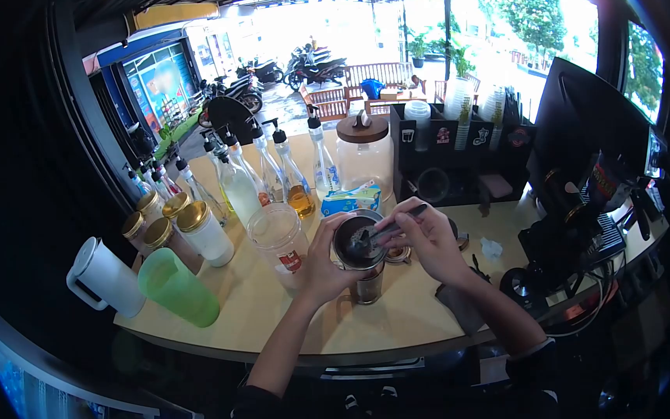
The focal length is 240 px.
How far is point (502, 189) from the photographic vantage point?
0.56 meters

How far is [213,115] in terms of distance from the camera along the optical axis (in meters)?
1.17

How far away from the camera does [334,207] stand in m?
0.57

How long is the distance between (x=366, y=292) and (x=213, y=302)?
34.6 centimetres

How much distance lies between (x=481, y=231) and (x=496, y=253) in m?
0.08

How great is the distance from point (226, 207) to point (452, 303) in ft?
2.23

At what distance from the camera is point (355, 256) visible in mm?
352

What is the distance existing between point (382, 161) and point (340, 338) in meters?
0.51

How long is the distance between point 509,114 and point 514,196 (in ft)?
0.81

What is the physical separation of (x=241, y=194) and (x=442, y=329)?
0.53 meters

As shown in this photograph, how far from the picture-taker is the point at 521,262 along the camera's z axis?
447 mm

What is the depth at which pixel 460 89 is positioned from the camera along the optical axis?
17.94 inches

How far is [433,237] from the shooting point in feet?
0.85

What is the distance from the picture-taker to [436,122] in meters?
0.48

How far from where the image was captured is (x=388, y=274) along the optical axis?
0.49 meters

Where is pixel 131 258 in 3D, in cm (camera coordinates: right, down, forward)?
(-70.0, 15.2, 58.6)

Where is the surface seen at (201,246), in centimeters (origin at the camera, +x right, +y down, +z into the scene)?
(-32.6, 8.6, 51.1)

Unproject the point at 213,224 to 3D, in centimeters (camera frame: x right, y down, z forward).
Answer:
(-28.5, 3.2, 51.2)
